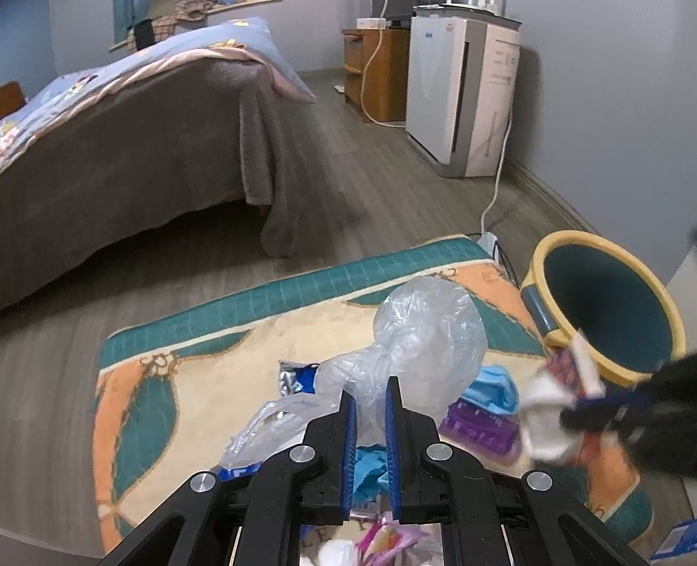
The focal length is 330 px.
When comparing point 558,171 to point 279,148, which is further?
point 558,171

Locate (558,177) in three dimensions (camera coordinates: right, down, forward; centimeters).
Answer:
(63.6, -34.2, 81.5)

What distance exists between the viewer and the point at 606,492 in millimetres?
171

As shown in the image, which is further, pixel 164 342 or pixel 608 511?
pixel 164 342

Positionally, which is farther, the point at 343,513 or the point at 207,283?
the point at 207,283

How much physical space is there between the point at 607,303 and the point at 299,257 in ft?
2.142

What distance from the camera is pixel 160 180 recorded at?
23.96 inches

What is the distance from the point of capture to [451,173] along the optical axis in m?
1.026

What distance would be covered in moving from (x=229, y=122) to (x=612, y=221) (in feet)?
3.103

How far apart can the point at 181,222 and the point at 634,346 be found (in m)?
1.153

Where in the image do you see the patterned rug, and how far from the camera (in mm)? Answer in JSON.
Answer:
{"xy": [173, 363], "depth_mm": 299}

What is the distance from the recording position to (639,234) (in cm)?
55.5

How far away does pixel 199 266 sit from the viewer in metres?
0.760

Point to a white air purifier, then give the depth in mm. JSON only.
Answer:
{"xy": [457, 95], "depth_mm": 829}

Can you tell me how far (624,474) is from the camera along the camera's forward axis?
17.8 centimetres

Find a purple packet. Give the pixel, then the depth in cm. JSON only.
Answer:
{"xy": [478, 427], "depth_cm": 22.2}

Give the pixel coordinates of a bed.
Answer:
(109, 137)

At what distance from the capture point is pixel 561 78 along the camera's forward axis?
0.659 meters

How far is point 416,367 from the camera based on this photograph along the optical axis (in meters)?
0.124

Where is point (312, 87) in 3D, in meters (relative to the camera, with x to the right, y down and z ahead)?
(-0.306, -1.554, 2.228)

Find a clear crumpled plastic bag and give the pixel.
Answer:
(426, 342)

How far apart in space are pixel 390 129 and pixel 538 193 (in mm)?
764
